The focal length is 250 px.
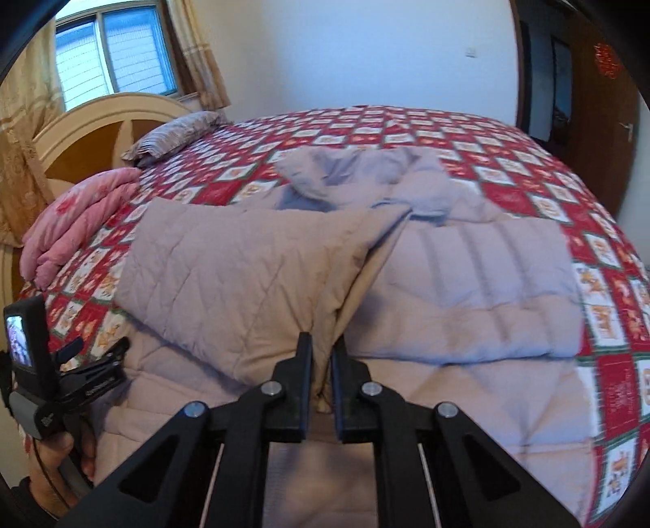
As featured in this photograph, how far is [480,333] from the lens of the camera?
15.4 cm

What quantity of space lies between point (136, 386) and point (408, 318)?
0.750 feet

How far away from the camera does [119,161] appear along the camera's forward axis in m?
0.92

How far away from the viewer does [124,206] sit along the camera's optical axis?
1.980ft

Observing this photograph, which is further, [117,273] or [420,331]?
[117,273]

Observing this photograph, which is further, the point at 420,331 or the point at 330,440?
the point at 420,331

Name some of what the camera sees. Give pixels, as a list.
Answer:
- coat (243,276)
- dark wooden door (601,121)

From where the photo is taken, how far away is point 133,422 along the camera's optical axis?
0.13 meters

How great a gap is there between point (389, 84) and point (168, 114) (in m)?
1.62

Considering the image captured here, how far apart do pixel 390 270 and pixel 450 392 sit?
0.378 ft

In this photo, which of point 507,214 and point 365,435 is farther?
point 507,214

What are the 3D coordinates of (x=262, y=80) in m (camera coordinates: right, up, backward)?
(-0.464, 1.666, -1.586)

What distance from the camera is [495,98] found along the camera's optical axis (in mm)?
1228

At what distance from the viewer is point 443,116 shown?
798mm

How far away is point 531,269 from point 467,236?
0.253 ft

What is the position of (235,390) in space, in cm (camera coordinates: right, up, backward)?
(-5.8, -8.0, -15.6)

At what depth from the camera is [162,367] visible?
0.17 metres

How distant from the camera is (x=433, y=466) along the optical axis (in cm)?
5.1
